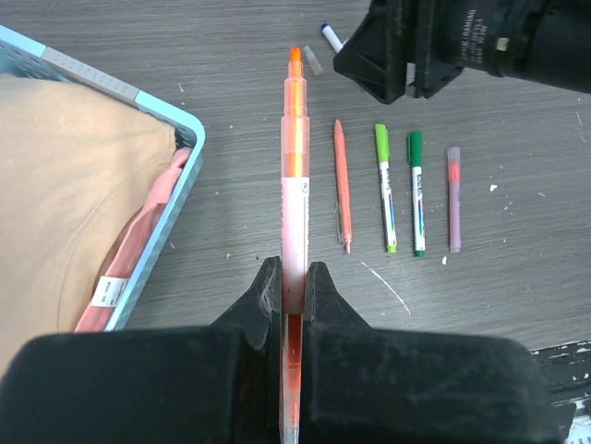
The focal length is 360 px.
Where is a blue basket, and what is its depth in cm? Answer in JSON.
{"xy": [25, 57], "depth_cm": 29.6}
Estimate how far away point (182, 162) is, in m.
0.295
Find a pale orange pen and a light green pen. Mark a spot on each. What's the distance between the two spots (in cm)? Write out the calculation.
Pale orange pen: at (339, 134), depth ~ 39.2 cm
Light green pen: at (382, 143), depth ~ 39.6 cm
Gap in the image plane ~ 4.9 cm
Depth gap = 39.6 - 39.2 = 0.4 cm
Distance = sqrt(gap in the image plane**2 + depth gap**2) = sqrt(4.9**2 + 0.4**2) = 4.9 cm
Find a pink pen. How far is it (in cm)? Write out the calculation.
Pixel: (452, 152)
Opposite edges: (454, 147), (454, 252)
Apparent size = 252 - 147 = 105 px
Actual size ~ 11.8 cm
Distance from the camera = focal length * actual size / apparent size = 360 * 11.8 / 105 = 40.5 cm
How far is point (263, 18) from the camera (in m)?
0.401
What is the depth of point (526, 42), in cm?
19.4
